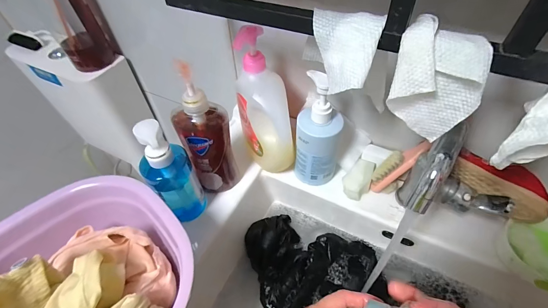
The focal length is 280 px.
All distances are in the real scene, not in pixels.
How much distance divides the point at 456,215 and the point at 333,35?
1.260 ft

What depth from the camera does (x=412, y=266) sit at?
1.632 feet

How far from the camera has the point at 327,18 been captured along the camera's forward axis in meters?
0.291

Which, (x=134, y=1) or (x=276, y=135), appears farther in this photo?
(x=134, y=1)

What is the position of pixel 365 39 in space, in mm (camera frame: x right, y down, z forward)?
(89, -112, 275)

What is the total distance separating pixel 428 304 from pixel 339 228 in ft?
1.000

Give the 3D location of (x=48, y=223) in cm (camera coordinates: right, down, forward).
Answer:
(-31.9, 9.9, 40.1)

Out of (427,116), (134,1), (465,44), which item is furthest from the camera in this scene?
(134,1)

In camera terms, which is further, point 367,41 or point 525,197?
point 525,197

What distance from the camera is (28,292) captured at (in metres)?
0.295

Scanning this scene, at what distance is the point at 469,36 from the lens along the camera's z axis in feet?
0.830

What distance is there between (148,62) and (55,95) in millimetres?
265

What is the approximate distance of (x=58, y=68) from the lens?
0.702m

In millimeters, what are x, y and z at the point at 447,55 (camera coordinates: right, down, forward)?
(156, -89, 255)

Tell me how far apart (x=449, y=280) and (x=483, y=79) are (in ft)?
1.264

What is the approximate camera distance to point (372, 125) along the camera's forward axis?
20.51 inches

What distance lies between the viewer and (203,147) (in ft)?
1.395

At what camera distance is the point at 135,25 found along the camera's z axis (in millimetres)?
686

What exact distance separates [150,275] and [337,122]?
0.335 metres

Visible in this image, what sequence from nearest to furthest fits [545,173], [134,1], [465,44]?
[465,44], [545,173], [134,1]

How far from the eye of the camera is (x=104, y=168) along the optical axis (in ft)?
4.126

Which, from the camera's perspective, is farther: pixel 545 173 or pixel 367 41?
pixel 545 173

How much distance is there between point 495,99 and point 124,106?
0.795 m
